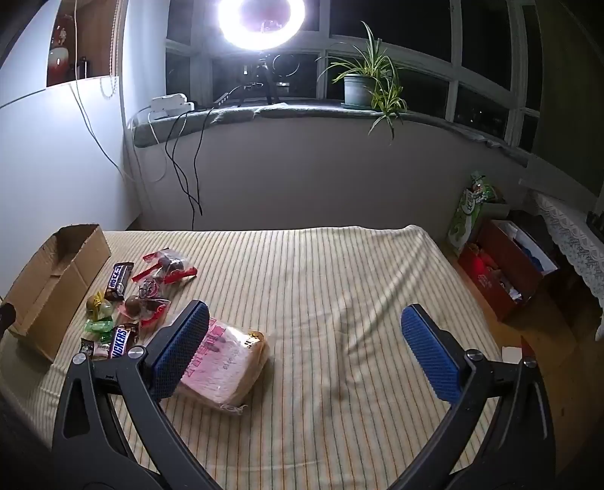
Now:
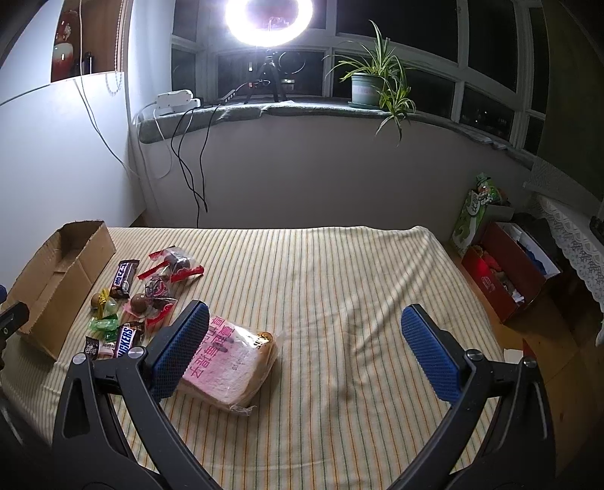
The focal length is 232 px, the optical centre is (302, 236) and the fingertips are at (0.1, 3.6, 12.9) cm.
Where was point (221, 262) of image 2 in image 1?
[214, 263]
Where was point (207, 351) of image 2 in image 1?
[199, 351]
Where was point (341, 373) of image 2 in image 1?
[334, 373]
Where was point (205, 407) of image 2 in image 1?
[198, 407]
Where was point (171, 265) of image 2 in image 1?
[165, 267]
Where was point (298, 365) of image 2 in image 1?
[291, 364]
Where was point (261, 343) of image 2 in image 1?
[251, 342]
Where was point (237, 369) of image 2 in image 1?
[227, 368]
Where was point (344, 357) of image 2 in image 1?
[337, 357]
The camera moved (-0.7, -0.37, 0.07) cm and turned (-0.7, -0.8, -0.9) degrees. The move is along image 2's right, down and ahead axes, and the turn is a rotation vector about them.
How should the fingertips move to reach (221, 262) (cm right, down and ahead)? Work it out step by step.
Same point in image 1: (214, 263)
Lens distortion: small
With the camera's turn undone = (214, 263) rotated by (0.7, 0.8, 0.9) degrees = (217, 259)
Parallax in x = 217 - 221 = -4 px, too small to triangulate
Depth ≈ 33.2 cm
Right of the camera ≈ -12.2 cm
Down from the camera ≈ 3.9 cm
Offset = (right, down, depth) - fingertips = (-12.2, 3.9, 33.2) - (0.1, 3.6, 12.9) = (-12.3, 0.3, 20.3) cm
If I closed now, would that point be between the fingertips? no
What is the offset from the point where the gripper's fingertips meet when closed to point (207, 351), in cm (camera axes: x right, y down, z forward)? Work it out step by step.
Same point in image 1: (199, 351)
Lens distortion: too large to triangulate
Depth ≈ 18.0 cm
Right of the camera ≈ -8.6 cm
Down from the camera ≈ 10.5 cm
Offset = (right, down, depth) - fingertips = (-8.6, 10.5, 18.0) - (0.1, 3.6, 12.9) = (-8.7, 6.9, 5.1) cm
If I closed now, would that point be between the fingertips? no
